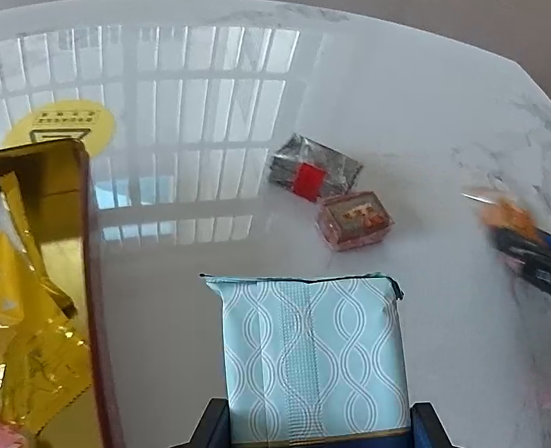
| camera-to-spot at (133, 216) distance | 270 mm |
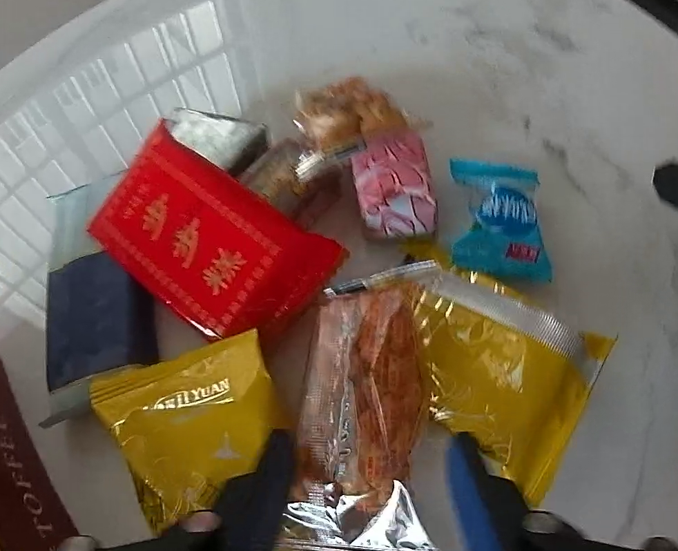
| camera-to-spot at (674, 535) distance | 112 mm |
